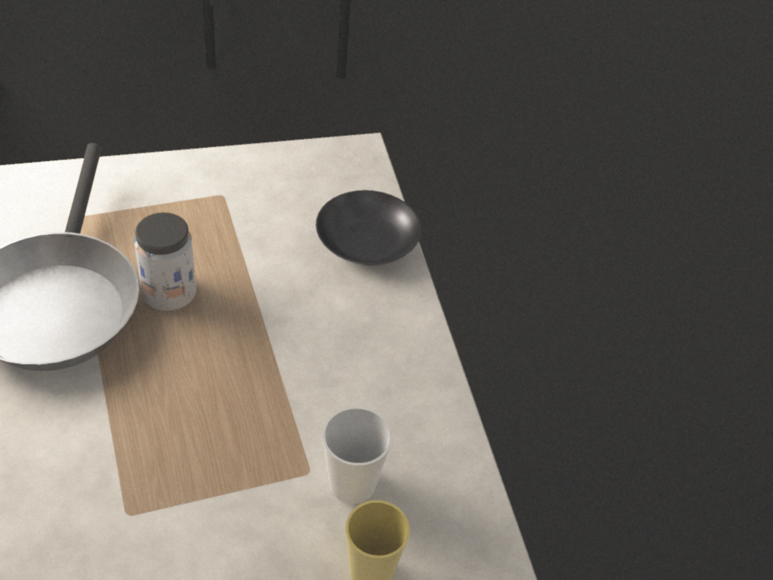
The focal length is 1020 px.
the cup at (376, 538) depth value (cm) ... 119
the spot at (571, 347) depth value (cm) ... 237
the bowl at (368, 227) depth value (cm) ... 158
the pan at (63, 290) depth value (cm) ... 144
